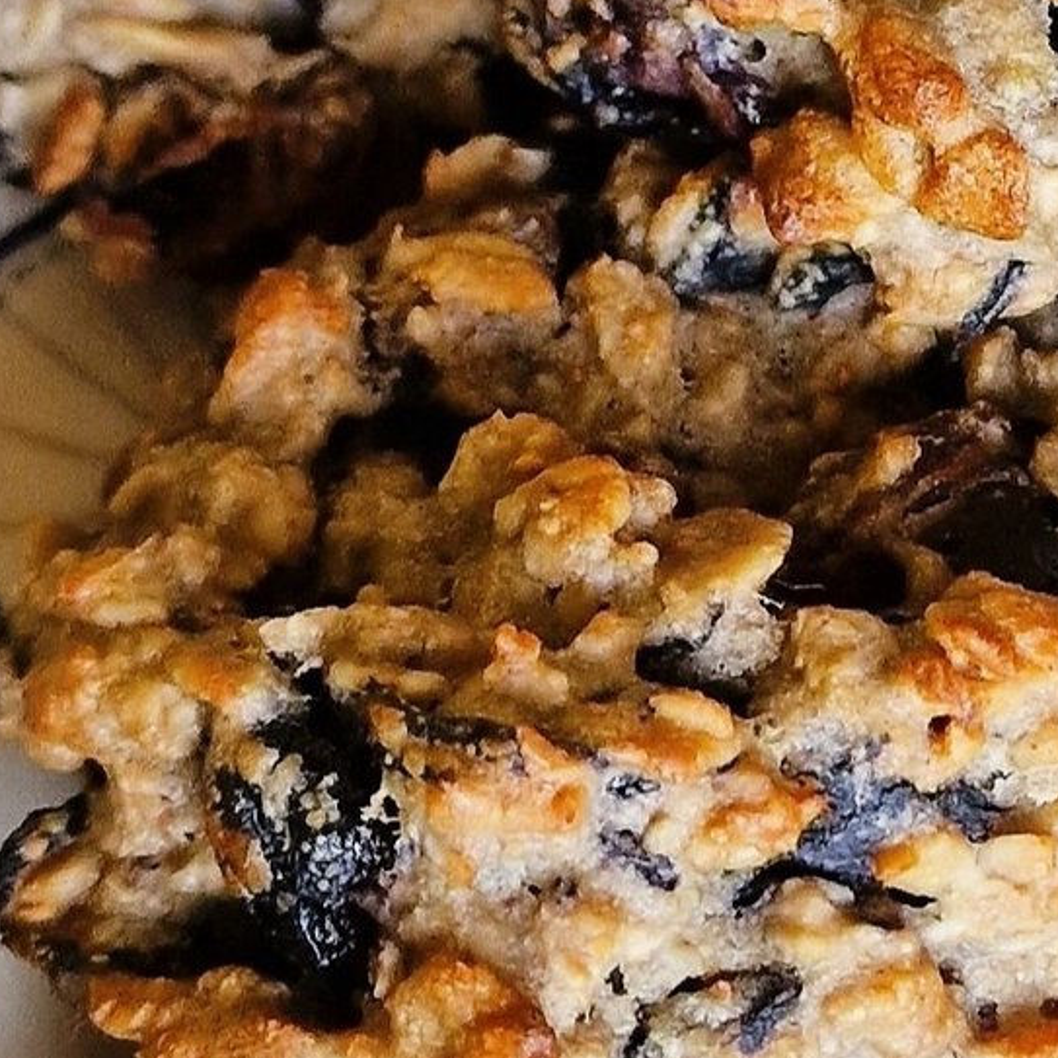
Query: What is the distance between the camera and the dark blueberry in cookie located at column 312, row 844?
A) 217 millimeters B) 115 millimeters
Result: A
Query: I'd like the real length of the dark blueberry in cookie located at column 312, row 844, please. Roughly is fine.
Result: 14 millimeters
